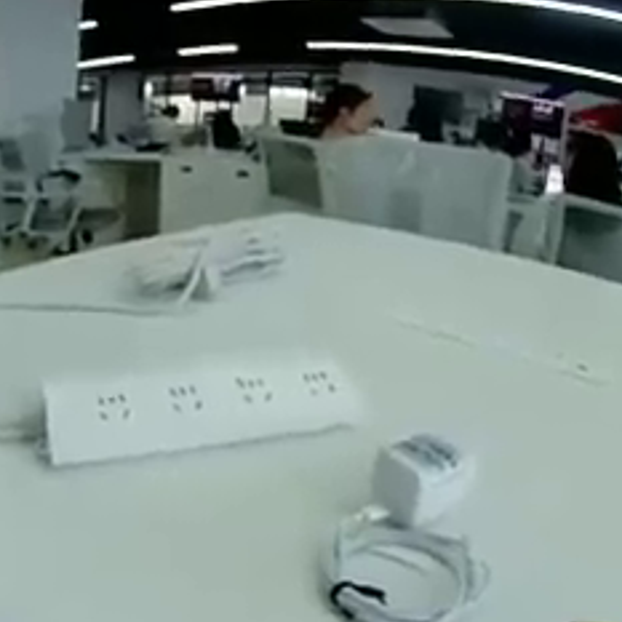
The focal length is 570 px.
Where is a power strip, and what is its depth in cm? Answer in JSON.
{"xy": [238, 399], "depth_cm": 36.0}
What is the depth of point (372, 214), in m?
1.419
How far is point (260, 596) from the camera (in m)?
0.242
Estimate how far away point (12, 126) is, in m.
3.850
